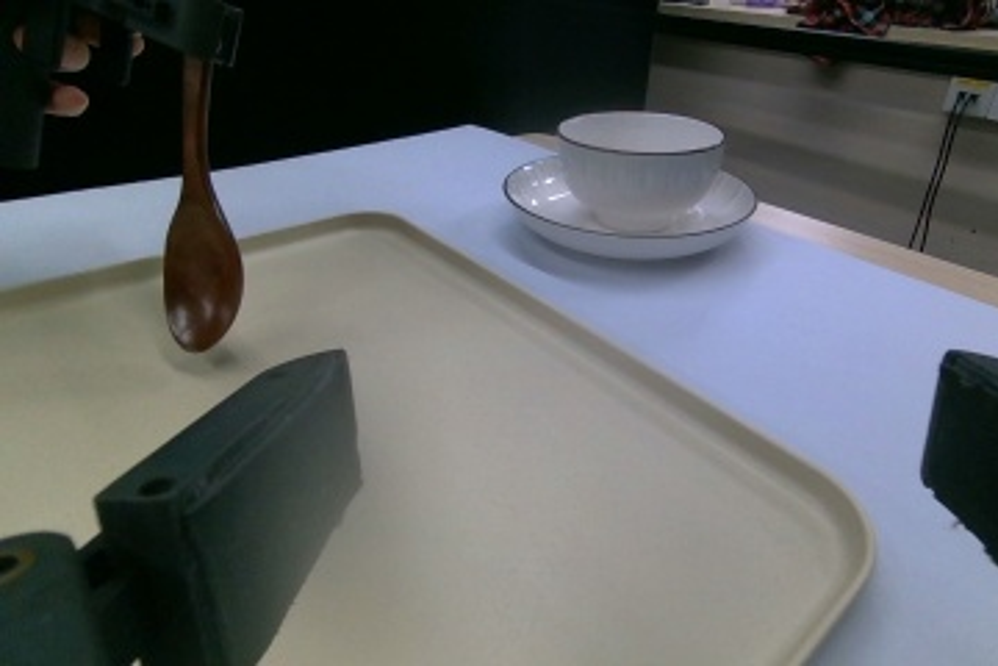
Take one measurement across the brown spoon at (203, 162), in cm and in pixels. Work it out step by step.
Real span ≈ 12.1 cm
Opposite edges: (203, 62), (203, 348)
Apparent span = 348 - 62 = 286 px
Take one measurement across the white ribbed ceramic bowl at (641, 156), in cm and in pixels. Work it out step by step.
Real span ≈ 9.6 cm
Opposite edges: (566, 172), (716, 172)
Apparent span = 716 - 566 = 150 px
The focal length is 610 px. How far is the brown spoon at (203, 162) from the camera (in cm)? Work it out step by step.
Depth = focal length · real span / apparent span = 610 · 12.1 / 286 = 25.8 cm
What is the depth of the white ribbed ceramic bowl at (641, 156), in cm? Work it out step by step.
Depth = focal length · real span / apparent span = 610 · 9.6 / 150 = 39.0 cm
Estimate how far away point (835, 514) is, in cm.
21.6
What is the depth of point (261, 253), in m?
0.387
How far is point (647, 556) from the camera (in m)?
0.205
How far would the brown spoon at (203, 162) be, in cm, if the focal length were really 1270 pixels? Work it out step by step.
Depth = focal length · real span / apparent span = 1270 · 12.1 / 286 = 53.7 cm
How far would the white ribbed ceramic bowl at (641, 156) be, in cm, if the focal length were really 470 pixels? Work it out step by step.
Depth = focal length · real span / apparent span = 470 · 9.6 / 150 = 30.1 cm
